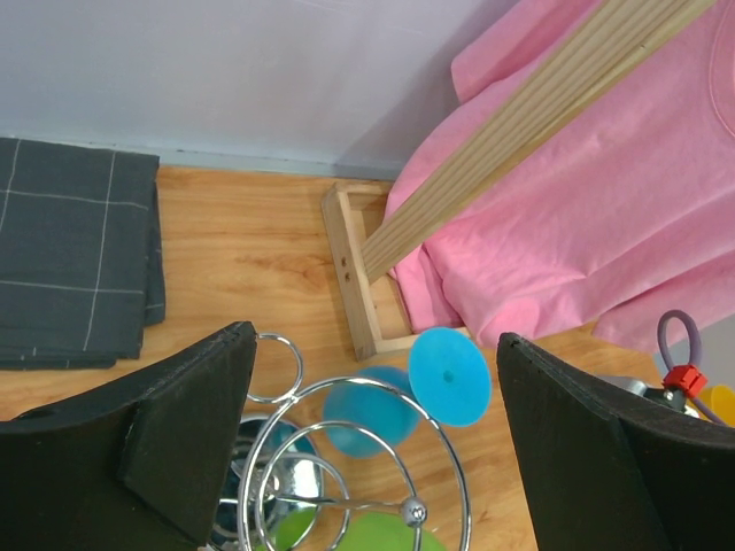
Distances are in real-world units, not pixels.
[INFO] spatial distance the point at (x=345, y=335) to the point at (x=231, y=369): 46 cm
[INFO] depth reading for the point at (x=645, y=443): 7 cm
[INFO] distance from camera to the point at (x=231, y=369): 13 cm
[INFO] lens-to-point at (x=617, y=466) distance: 7 cm
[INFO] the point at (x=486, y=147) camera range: 39 cm
